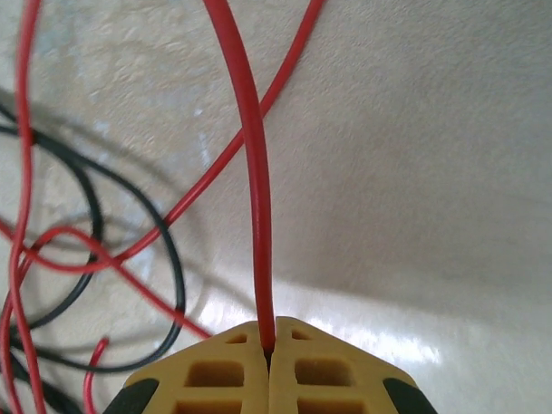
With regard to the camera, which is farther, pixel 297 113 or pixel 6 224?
pixel 6 224

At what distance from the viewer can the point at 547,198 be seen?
90 mm

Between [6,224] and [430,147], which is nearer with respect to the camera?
[430,147]

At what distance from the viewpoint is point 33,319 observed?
14.6 centimetres

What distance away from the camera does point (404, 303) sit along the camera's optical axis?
10.5 centimetres

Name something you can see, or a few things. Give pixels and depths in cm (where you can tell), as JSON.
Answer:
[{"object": "tabletop", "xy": [452, 129], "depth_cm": 9.2}, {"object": "single red wire", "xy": [253, 175]}]

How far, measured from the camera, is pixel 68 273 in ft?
0.41

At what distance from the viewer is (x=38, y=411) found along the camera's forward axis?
0.491ft

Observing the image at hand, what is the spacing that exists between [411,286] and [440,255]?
0.01 meters

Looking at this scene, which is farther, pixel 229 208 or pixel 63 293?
pixel 63 293

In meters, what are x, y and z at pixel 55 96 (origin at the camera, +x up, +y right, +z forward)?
(0.038, -0.075, 0.119)

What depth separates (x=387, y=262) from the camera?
0.339ft

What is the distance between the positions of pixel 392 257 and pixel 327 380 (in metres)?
0.04

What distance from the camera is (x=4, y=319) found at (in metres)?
0.14

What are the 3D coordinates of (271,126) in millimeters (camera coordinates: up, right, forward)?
(23, -1, 103)

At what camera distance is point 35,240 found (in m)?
0.14

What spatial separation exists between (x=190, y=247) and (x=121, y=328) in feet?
0.16

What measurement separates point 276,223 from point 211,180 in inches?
0.94
